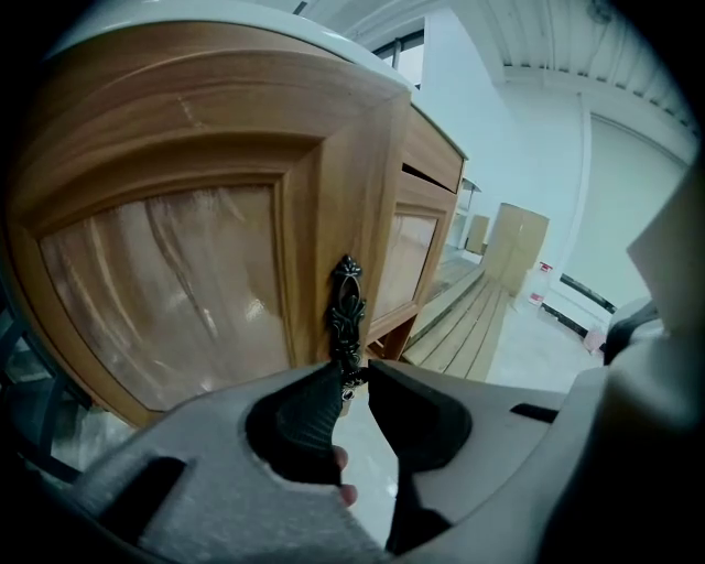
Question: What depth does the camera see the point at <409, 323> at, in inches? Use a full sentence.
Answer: From where the picture was taken, the point at <409, 323> is about 16.6 inches away.

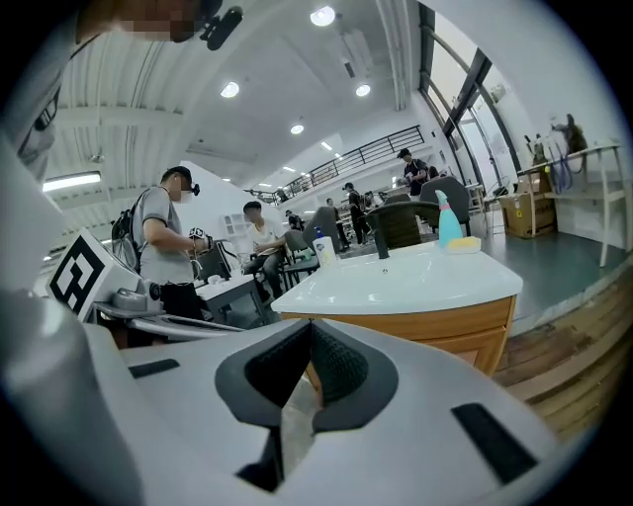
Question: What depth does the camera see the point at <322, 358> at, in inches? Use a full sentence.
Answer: From where the picture was taken, the point at <322, 358> is about 3.3 inches away.

